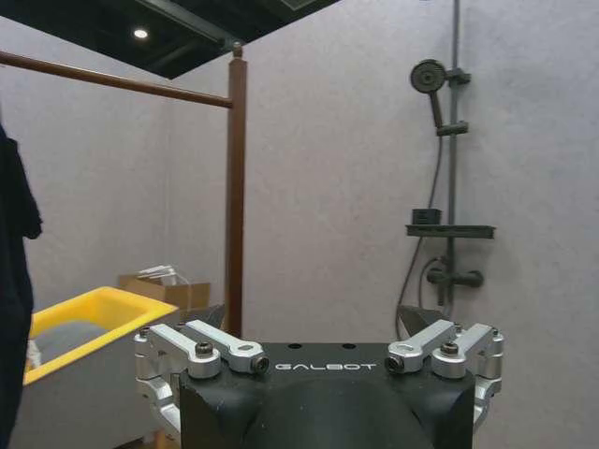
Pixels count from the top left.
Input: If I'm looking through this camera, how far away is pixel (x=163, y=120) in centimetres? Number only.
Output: 259
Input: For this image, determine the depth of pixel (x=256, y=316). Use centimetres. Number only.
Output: 196
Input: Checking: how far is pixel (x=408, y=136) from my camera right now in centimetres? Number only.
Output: 144
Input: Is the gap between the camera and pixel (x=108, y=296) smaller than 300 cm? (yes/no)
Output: yes
